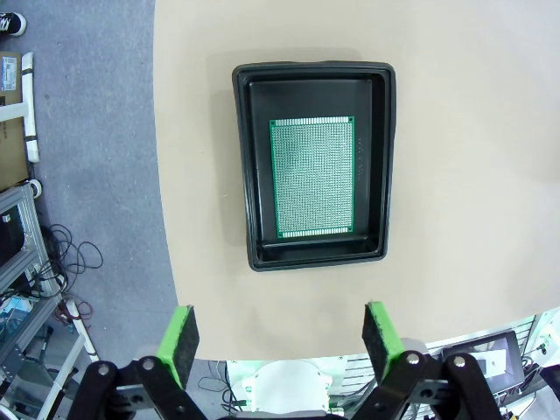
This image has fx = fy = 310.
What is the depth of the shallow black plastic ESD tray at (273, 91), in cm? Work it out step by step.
True span ≈ 13.3 cm
Edges: (243, 168), (391, 156)
Span in pixels = √((391 − 243)² + (168 − 156)²) = 148 px
Distance = focal length × true span / span in pixels = 310 × 13.3 / 148 = 27.9 cm
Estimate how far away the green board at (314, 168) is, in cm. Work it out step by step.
True span ≈ 11.8 cm
Edges: (311, 118), (318, 234)
Span in pixels = √((318 − 311)² + (234 − 118)²) = 116 px
Distance = focal length × true span / span in pixels = 310 × 11.8 / 116 = 31.5 cm
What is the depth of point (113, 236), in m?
1.250
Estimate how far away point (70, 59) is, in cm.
95.2
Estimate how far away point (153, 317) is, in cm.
142.5
